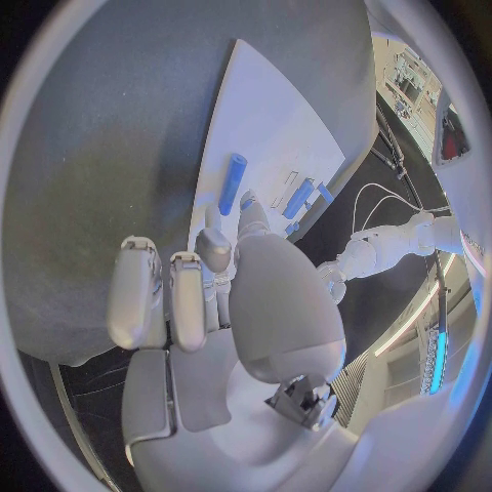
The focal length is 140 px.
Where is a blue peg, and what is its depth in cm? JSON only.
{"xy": [233, 183], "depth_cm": 11.1}
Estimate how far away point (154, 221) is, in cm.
10.9
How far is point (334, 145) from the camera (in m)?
0.198
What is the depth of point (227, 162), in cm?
10.9
